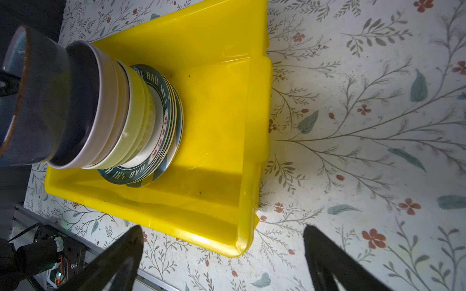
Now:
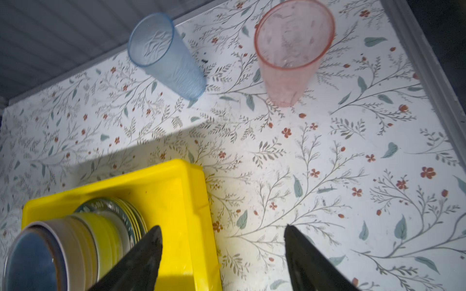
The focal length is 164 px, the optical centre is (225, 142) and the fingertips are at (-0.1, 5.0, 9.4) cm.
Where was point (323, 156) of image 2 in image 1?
out of view
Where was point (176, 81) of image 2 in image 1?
out of view
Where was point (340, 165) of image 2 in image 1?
out of view
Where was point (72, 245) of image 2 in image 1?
[112, 80]
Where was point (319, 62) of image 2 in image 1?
out of view
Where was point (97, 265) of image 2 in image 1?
[125, 119]
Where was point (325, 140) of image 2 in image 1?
out of view
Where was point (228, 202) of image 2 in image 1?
[292, 99]
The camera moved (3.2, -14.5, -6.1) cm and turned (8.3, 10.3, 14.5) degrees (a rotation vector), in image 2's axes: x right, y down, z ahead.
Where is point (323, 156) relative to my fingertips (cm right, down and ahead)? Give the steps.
In image 1: out of view, so can't triangulate
Depth by eye ≈ 27.4 cm
Right of the camera ≈ 16.5 cm
Down from the camera ≈ 2.2 cm
From the fingertips = (right, down, depth) − fingertips = (16.5, 2.2, 27.4) − (-0.1, 5.0, 9.4) = (16.6, -2.8, 18.0) cm
Between the fingers? no
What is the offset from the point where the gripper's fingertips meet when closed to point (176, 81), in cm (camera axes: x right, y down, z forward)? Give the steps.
In image 1: out of view, so can't triangulate
Depth by eye ≈ 28.3 cm
Right of the camera ≈ -8.3 cm
Down from the camera ≈ -9.9 cm
From the fingertips = (right, down, depth) − fingertips = (-8.3, -9.9, 28.3) − (-0.1, 5.0, 9.4) = (-8.2, -14.9, 18.9) cm
Between the fingers? no
